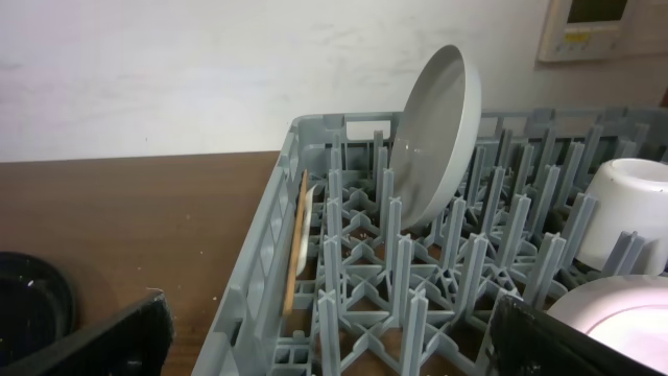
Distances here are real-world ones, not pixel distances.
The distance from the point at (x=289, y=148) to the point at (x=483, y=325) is 23.5 centimetres.
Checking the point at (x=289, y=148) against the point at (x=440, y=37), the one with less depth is the point at (x=289, y=148).
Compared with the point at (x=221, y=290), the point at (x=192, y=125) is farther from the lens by 28.5 centimetres.
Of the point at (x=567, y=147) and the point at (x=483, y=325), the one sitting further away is the point at (x=567, y=147).
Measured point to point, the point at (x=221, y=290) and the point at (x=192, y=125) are 38.0 centimetres apart.
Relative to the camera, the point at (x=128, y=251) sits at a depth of 37.5 centimetres.
